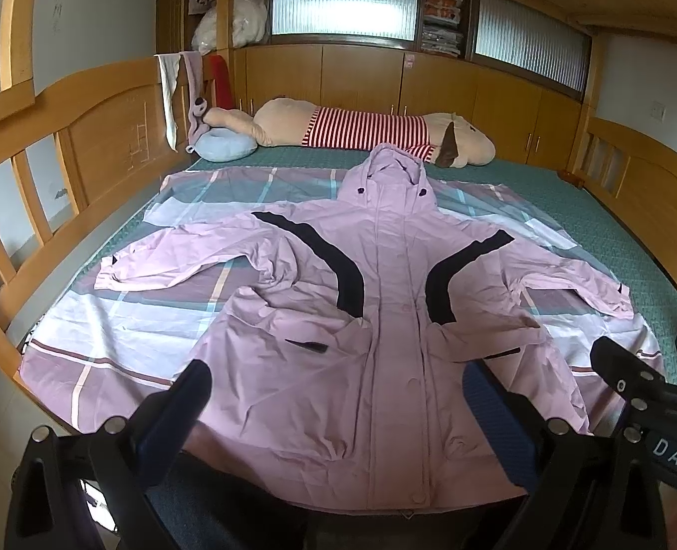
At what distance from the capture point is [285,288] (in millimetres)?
482

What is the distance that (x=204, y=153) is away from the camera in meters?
1.032

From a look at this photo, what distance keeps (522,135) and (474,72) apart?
16.84 inches

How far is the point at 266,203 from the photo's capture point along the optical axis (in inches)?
31.41

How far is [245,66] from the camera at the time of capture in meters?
1.204

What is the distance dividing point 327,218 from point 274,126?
72.2 cm

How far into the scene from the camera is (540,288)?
0.547m

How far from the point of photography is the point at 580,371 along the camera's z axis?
0.395 metres

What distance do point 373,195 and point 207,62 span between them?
3.290 feet

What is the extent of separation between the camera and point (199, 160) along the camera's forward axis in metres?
1.100

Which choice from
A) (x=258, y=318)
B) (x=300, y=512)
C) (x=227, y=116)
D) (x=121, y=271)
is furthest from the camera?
(x=227, y=116)

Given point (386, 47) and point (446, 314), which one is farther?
point (386, 47)

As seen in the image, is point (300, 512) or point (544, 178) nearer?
point (300, 512)

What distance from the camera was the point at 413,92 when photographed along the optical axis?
4.114ft

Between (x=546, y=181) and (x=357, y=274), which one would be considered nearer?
(x=357, y=274)

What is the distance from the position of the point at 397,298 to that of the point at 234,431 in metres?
0.321

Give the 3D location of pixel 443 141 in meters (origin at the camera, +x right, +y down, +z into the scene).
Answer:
(0.429, -0.545, 1.121)

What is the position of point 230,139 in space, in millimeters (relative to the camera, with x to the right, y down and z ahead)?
(-409, -514, 1039)

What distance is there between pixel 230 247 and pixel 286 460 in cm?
38.6

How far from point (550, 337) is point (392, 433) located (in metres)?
0.279

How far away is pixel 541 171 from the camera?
133.1 centimetres

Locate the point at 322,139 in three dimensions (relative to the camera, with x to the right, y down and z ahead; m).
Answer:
(-0.067, -0.559, 1.188)

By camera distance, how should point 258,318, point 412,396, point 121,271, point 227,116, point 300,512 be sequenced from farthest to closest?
point 227,116, point 121,271, point 258,318, point 412,396, point 300,512
